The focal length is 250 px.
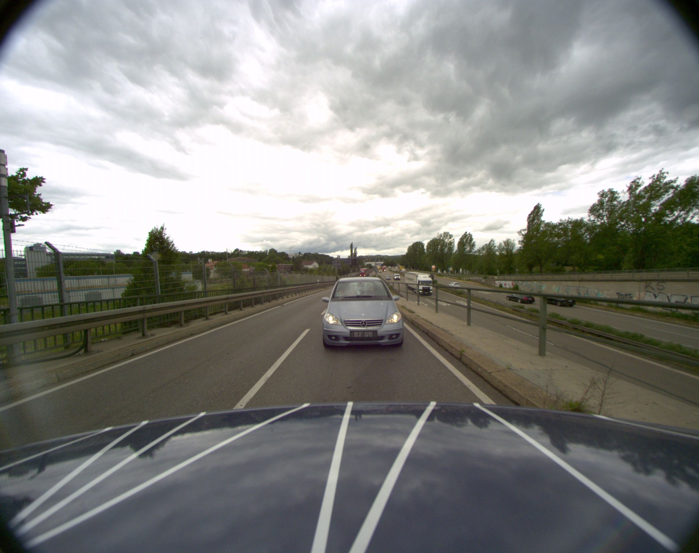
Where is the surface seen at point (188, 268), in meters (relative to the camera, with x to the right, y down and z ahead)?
(-6.17, -0.41, 9.31)

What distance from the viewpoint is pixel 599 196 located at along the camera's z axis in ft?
152

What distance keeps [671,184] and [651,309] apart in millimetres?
25434

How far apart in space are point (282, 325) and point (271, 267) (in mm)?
19185

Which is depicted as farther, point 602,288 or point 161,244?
point 602,288

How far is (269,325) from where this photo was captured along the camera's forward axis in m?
8.97

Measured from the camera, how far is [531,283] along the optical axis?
48.8 m

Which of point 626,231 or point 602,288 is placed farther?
point 626,231

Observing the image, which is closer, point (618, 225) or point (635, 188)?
point (635, 188)

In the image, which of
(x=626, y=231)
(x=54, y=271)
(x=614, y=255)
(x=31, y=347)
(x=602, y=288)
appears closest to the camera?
(x=31, y=347)

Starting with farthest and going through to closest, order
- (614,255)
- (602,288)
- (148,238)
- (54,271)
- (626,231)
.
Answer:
(614,255) > (626,231) > (602,288) > (148,238) > (54,271)

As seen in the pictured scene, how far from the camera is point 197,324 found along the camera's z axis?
8783 mm

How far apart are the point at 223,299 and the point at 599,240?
74.3m

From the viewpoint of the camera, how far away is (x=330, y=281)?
50.5 meters

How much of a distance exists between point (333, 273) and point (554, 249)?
48.8 meters

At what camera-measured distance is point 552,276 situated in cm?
5156

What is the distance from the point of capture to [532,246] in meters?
54.6

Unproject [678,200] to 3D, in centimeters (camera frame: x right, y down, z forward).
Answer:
(5077, -1211, 3799)

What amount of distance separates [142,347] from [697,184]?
6562 cm

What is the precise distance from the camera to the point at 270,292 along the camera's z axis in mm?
15039

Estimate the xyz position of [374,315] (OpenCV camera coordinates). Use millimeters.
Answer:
(515, 774, 5237)

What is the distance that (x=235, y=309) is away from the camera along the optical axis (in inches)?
493

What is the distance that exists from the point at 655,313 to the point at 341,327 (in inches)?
1635
